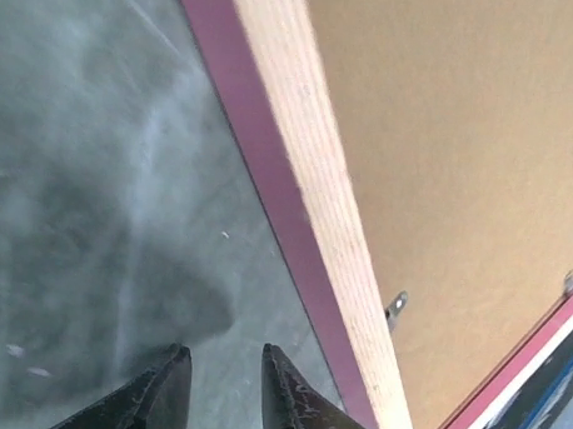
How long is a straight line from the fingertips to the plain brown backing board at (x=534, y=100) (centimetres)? 14.5 centimeters away.
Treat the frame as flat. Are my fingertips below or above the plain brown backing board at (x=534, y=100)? The fingertips appear below the plain brown backing board at (x=534, y=100) in the frame.
